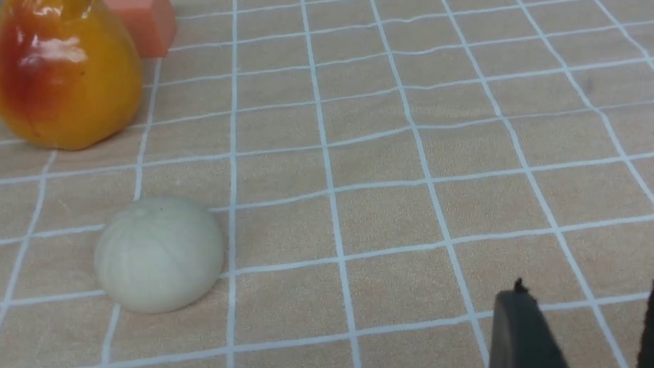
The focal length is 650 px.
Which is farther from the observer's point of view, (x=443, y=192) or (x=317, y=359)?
(x=443, y=192)

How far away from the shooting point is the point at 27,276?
0.957ft

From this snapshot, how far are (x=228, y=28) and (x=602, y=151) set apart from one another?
0.833 feet

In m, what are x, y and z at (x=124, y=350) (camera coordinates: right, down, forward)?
(-0.080, 0.066, 0.258)

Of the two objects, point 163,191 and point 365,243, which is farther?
point 163,191

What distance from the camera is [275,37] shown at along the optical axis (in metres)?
0.429

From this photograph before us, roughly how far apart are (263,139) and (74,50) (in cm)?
10.2

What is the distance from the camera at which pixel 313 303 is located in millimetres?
267

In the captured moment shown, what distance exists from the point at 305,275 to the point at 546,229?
0.354 ft

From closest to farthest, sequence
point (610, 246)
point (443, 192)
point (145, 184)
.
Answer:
1. point (610, 246)
2. point (443, 192)
3. point (145, 184)

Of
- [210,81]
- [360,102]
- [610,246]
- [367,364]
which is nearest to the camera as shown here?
[367,364]

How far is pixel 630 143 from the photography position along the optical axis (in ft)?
1.053

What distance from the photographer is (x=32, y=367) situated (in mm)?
255

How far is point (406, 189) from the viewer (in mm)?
311

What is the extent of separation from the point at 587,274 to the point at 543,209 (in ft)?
0.127

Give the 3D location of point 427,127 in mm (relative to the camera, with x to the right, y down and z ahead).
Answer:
(53, -30, 344)

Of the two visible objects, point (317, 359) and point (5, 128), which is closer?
point (317, 359)

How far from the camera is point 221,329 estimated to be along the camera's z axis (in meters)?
0.262

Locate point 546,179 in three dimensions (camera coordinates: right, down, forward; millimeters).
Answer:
(105, -2, 308)

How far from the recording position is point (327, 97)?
0.373 metres

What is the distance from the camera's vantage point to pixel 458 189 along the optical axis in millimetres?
308

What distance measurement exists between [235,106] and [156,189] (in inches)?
2.92

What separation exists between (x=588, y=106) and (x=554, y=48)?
0.196ft
